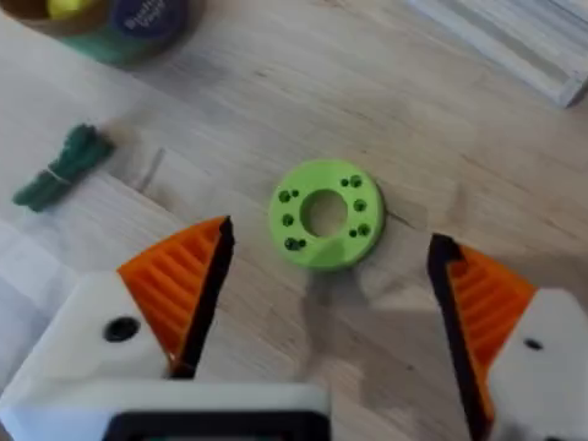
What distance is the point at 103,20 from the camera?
0.358 m

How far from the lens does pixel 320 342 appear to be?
348mm

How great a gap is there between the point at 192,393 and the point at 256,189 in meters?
0.275

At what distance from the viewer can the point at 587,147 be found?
312 millimetres

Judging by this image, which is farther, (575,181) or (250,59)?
(250,59)

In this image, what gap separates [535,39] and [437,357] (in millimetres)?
246

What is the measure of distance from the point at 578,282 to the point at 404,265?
0.397 ft

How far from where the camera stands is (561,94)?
310 mm

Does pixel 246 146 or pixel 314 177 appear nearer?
pixel 314 177

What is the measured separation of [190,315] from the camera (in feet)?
0.533

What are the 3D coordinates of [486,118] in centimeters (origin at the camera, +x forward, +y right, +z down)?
(33.6, 14.9, -7.9)

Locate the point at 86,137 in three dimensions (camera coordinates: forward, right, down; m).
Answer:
(0.413, -0.185, -0.074)

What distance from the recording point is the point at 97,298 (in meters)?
0.158

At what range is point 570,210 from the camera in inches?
12.23

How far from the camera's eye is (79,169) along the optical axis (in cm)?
42.8

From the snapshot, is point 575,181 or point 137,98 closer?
point 575,181

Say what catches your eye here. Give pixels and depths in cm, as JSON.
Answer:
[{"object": "green vegetable", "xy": [60, 165], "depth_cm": 42.0}, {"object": "bucket", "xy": [109, 25], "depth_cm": 36.4}]

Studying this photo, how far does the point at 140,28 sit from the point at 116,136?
4.05 inches
